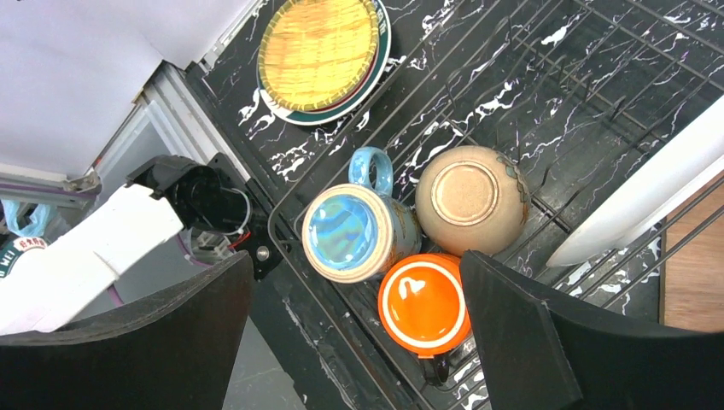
1. To push the orange mug at 421,301 away from the gripper, which side of it should your hand go on, right or left, as seen from the camera?
left
2. Which side should I shove the rack at 586,77 from, right or left, so it slides out of the frame across the more distant side edge?
right
3. After giving the photo a quarter turn to the right, is the gripper above or below the orange mug at 421,301?
above
4. For the rack at 586,77 to come early in a sideways sweep across the picture, which side should the sweep start on, right or left?
right
